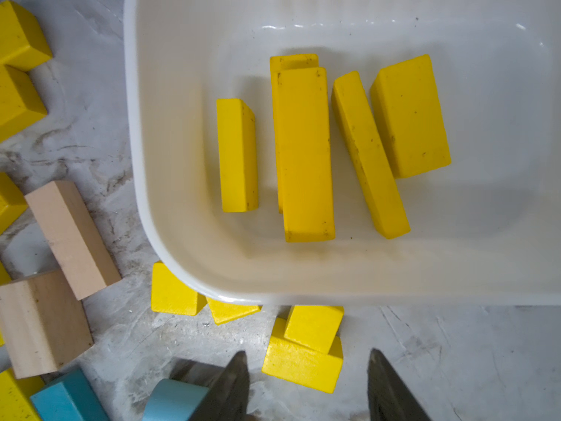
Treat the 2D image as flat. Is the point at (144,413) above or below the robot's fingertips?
The point at (144,413) appears below the robot's fingertips in the 2D image.
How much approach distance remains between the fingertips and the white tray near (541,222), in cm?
Approximately 8.1 centimetres.
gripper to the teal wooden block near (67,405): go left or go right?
Left for the teal wooden block near (67,405).
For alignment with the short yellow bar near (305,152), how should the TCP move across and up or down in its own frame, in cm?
To line the gripper up with the short yellow bar near (305,152) in its own frame, it should move 0.3 centimetres left and 5.8 centimetres up.
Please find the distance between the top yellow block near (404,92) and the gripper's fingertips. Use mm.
134 millimetres, roughly.
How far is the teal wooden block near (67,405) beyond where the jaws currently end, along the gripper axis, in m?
The teal wooden block near (67,405): 0.043 metres.
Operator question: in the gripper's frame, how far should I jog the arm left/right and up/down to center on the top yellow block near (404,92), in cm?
To line the gripper up with the top yellow block near (404,92) in its own frame, it should move 5.1 centimetres right and 8.6 centimetres up.
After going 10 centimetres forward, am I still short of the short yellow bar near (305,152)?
No.
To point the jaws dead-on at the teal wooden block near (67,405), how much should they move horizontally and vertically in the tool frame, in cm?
The gripper should go 17.7 centimetres left and 10.5 centimetres down.
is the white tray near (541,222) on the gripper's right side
Yes.
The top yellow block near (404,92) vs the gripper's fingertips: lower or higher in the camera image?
In the camera image, the top yellow block near (404,92) appears higher than the gripper's fingertips.
